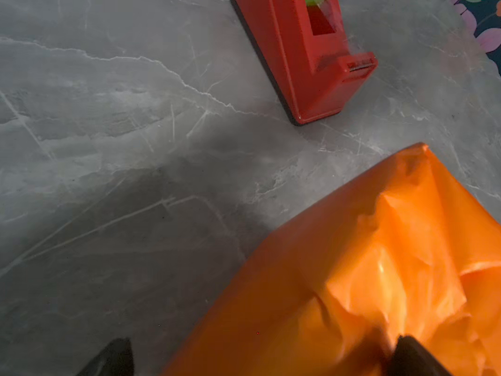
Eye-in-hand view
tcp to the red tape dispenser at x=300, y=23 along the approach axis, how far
19.9 cm.
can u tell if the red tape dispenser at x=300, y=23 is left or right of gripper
Right.
